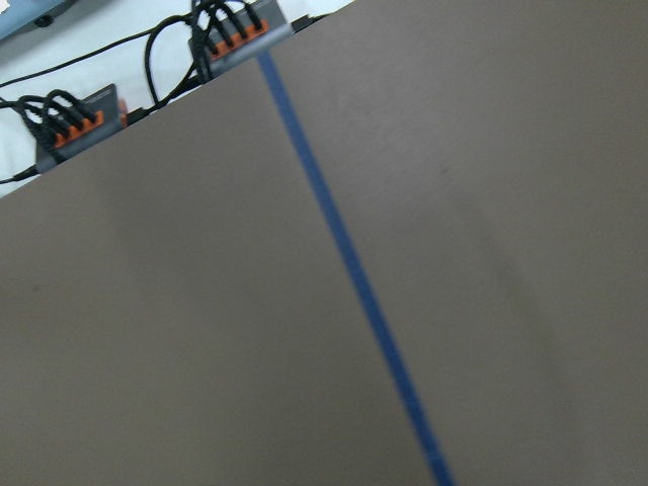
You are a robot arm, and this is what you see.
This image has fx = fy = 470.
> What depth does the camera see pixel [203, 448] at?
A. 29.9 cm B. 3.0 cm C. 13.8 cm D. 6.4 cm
A
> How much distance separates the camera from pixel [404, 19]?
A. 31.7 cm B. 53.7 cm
A
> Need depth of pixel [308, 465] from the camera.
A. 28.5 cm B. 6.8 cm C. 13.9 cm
A
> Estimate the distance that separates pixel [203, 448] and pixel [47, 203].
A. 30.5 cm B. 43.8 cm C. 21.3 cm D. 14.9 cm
C
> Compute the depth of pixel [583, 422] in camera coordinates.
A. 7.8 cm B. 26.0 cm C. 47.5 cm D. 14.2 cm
B
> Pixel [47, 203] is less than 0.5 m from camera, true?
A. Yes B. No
A
